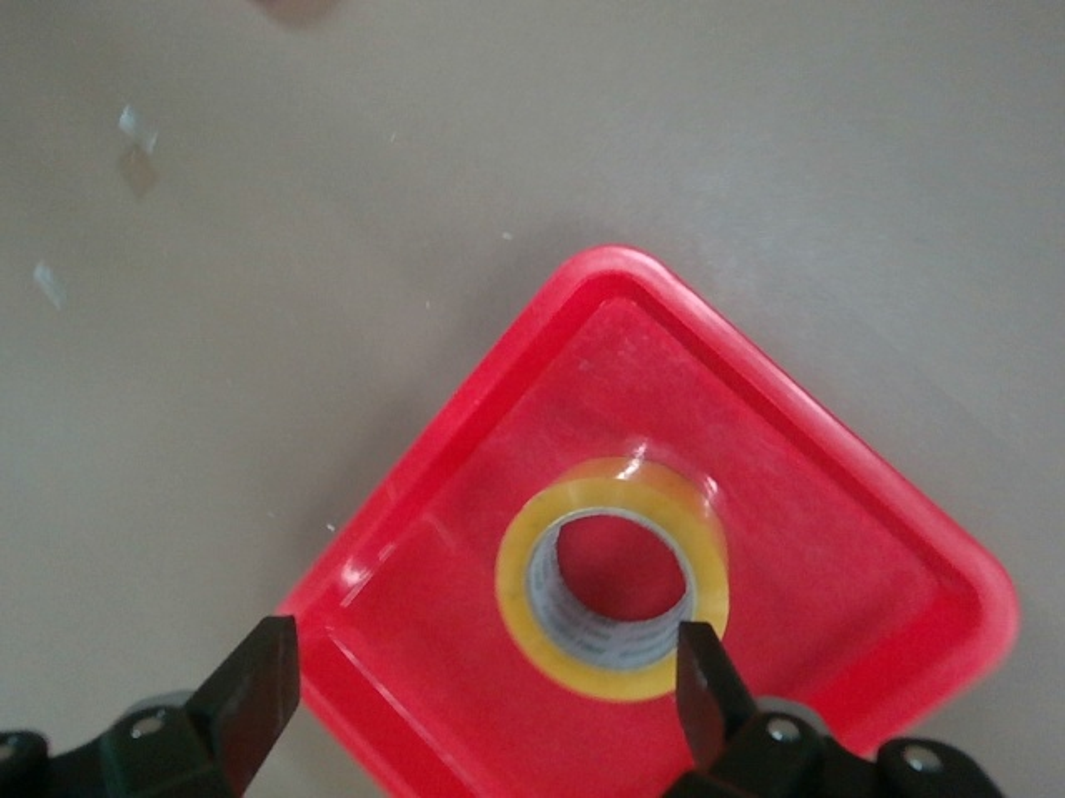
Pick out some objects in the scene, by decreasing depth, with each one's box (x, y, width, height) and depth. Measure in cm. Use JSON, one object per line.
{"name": "red plastic tray", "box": [281, 246, 737, 550], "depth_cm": 31.9}
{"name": "yellow tape roll", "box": [496, 459, 233, 243], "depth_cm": 31.8}

